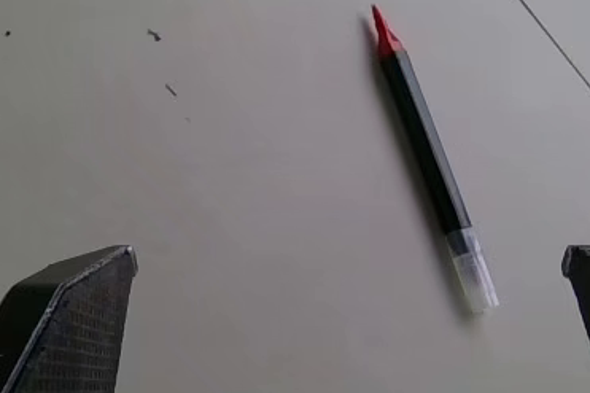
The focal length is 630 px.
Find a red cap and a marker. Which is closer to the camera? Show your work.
Red cap: at (388, 43), depth ≈ 26.2 cm
Marker: at (452, 215), depth ≈ 23.4 cm
Compare the depths: 23.4 < 26.2
Closer to the camera: marker
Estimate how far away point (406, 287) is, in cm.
23.6
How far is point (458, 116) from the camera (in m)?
0.282
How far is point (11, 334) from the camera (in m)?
0.068
